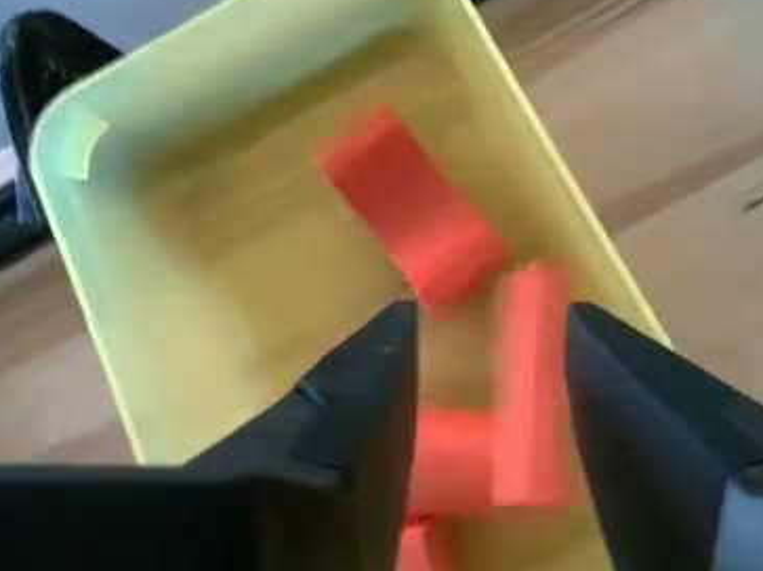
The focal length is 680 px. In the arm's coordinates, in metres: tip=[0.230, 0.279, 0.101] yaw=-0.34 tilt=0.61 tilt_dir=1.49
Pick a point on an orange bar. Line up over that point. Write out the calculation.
Orange bar: pixel (530, 351)
Spot straight below the gripper: (532, 356)
Gap right in the image ≈ 0.000 m
Gap up in the image ≈ 0.001 m
Image right, in the arm's axes = (cos(yaw), sin(yaw)) = (cos(-0.34), sin(-0.34)) = (0.943, -0.333)
Image up, in the arm's axes = (-sin(yaw), cos(yaw)) = (0.333, 0.943)
Move = gap right × image right + gap up × image up = 0.000 × (0.943, -0.333) + 0.001 × (0.333, 0.943) = (0.000, 0.001) m
Target = tip + move = (0.230, 0.279) + (0.000, 0.001) = (0.230, 0.280) m
Length of the move = √(0.000² + 0.001²) = 0.001 m
Lined up before the move (within 0.02 m)? 0.001 < 0.02, so yes
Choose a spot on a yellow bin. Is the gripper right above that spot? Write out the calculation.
Yellow bin: pixel (232, 271)
Spot straight below the gripper: (532, 356)
Gap right in the image ≈ -0.106 m
Gap up in the image ≈ 0.030 m
Image right, in the arm's axes = (cos(yaw), sin(yaw)) = (cos(-0.34), sin(-0.34)) = (0.943, -0.333)
Image up, in the arm's axes = (-sin(yaw), cos(yaw)) = (0.333, 0.943)
Move = gap right × image right + gap up × image up = -0.106 × (0.943, -0.333) + 0.030 × (0.333, 0.943) = (-0.090, 0.064) m
Target = tip + move = (0.230, 0.279) + (-0.090, 0.064) = (0.140, 0.343) m
Length of the move = √((-0.090)² + 0.064²) = 0.110 m
Lined up (within 0.02 m)? 0.110 ≥ 0.02, so no
